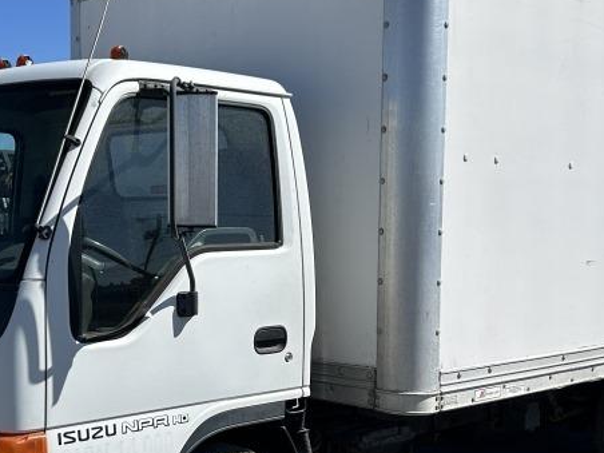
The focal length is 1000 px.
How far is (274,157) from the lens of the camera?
450cm

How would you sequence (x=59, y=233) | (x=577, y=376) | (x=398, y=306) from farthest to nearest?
(x=577, y=376), (x=398, y=306), (x=59, y=233)

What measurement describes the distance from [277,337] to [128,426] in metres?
0.87

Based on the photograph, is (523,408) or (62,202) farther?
(523,408)

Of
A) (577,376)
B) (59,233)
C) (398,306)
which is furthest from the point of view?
(577,376)

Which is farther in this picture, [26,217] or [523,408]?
[523,408]

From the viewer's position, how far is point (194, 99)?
379 cm

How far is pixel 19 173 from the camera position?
3.86m

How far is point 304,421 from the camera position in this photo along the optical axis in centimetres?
463

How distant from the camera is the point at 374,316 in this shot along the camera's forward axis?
182 inches

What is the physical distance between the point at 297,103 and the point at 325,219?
0.58m

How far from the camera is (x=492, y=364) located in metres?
5.07

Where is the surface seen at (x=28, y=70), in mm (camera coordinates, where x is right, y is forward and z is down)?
(-1153, 4222, -658)

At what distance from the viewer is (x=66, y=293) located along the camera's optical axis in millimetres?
3637

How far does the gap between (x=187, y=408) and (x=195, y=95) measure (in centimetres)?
126

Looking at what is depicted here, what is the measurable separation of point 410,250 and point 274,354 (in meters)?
0.78

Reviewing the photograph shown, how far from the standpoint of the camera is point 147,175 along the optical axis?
13.1ft

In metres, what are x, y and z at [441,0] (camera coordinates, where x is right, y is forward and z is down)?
(0.62, 4.67, -1.01)

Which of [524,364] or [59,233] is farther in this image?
[524,364]

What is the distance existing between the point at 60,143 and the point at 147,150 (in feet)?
1.20

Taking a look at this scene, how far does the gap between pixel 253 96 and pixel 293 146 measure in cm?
30

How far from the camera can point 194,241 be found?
4.09 metres

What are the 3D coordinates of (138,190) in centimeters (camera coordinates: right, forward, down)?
(-65, 395, -14)
